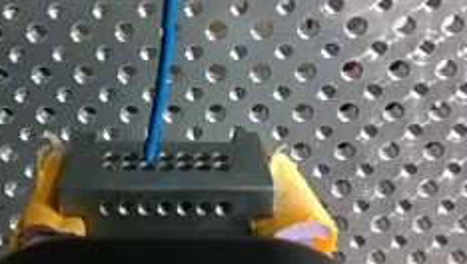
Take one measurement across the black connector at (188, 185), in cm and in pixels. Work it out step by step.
Physical span ≈ 4.4 cm
Opposite edges: (58, 185), (272, 185)
Span in pixels = 272 - 58 = 214 px
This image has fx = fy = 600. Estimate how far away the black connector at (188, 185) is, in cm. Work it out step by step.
Depth = focal length · physical span / span in pixels = 600 · 4.4 / 214 = 12.3 cm
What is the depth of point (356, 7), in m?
0.257
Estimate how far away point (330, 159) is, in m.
0.285
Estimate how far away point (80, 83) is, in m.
0.277
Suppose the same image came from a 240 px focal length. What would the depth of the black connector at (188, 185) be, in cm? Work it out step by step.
Depth = focal length · physical span / span in pixels = 240 · 4.4 / 214 = 4.9 cm
